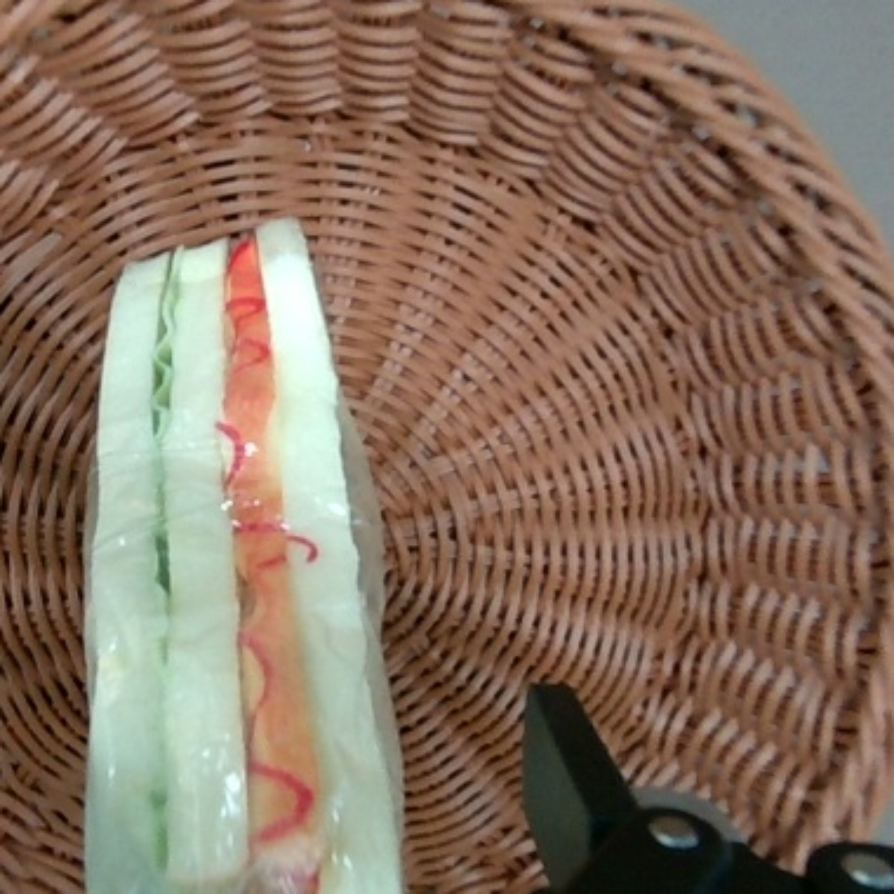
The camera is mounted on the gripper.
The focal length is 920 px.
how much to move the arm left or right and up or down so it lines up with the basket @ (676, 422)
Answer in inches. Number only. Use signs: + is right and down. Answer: [4.2, -1.3]
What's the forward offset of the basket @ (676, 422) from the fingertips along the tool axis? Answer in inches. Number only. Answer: 3.6
